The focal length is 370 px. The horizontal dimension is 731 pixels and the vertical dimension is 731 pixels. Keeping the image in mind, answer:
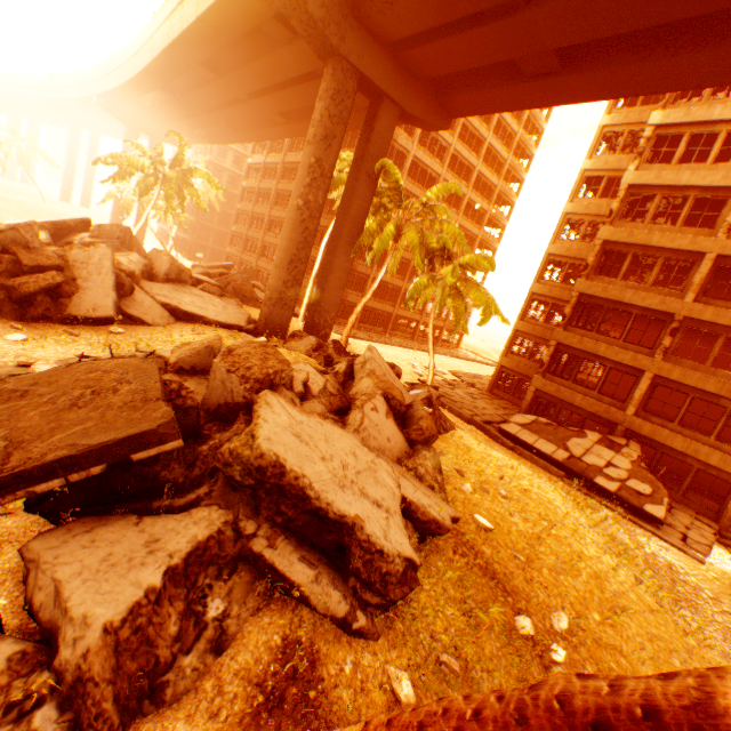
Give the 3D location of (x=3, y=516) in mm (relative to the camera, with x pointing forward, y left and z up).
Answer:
(4699, 4648, -1946)

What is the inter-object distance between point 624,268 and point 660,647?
58.5ft

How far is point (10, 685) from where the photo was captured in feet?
10.1

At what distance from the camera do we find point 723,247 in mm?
16719

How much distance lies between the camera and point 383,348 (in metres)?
31.7

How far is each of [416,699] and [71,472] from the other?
15.2 feet

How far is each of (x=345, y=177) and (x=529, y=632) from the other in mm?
25467

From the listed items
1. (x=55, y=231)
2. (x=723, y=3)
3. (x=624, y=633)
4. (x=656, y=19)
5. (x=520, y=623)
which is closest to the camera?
(x=520, y=623)

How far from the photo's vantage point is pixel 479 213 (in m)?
47.6

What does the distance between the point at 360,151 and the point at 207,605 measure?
2076cm

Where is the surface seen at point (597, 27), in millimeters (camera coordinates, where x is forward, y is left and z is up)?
(12477, -7934, 11521)

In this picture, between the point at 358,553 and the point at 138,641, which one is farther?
the point at 358,553

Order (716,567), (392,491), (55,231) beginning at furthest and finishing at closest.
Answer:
(55,231)
(716,567)
(392,491)

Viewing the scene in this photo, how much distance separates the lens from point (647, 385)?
720 inches

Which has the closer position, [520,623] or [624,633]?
[520,623]

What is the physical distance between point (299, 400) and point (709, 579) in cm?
1458

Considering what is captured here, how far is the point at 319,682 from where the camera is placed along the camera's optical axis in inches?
155

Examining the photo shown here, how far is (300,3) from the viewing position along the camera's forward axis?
48.3 feet

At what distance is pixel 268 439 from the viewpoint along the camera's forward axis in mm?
4969

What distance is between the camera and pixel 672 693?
171 centimetres

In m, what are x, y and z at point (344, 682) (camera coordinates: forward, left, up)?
(4.04, 0.23, -3.50)

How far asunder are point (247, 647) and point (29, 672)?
187 centimetres

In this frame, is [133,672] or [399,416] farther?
[399,416]
